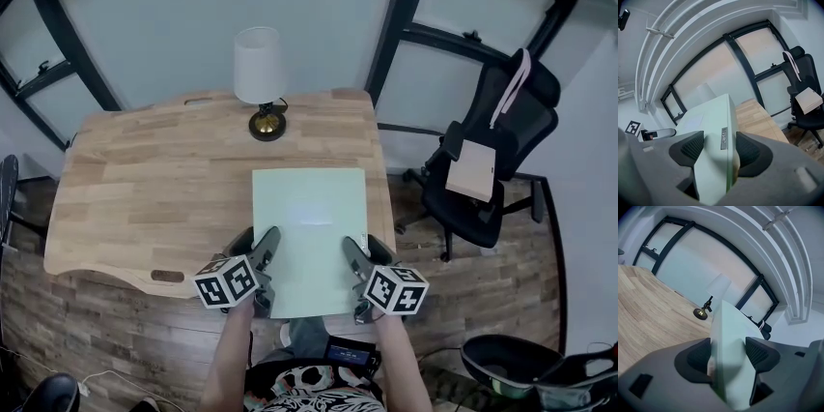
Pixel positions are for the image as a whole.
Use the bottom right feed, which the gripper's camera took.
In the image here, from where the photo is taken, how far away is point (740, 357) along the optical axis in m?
0.074

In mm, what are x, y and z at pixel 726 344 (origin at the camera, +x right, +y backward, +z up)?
(6, -79, -51)

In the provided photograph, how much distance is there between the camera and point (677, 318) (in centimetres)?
32.2

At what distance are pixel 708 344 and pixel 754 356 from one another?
6.6 centimetres

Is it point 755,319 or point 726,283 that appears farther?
point 755,319

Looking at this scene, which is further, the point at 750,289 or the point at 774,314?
the point at 774,314

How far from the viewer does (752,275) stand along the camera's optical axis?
3.102ft

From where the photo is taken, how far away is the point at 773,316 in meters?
1.117

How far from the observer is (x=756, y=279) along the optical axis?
0.934m

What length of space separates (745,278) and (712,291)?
0.854 meters

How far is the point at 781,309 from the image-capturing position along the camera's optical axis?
991mm

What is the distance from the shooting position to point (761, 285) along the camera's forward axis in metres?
0.972

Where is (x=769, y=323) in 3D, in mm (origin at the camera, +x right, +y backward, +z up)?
(1118, -1135, -338)

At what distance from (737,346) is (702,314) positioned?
0.431 metres

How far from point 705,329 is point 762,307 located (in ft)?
4.266

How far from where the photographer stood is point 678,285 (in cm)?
86.6

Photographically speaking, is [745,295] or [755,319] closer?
[745,295]
